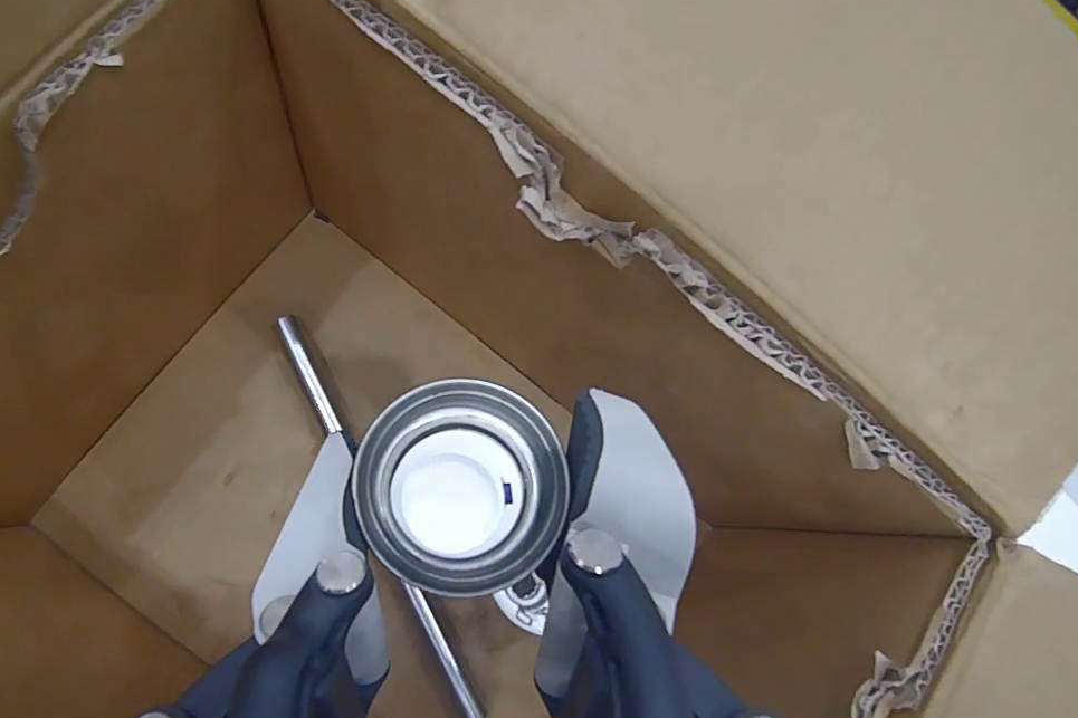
[INFO] the metal can at x=461, y=475 measured width: 44 mm
[INFO] estimated depth of the cardboard box at x=695, y=118: 156 mm
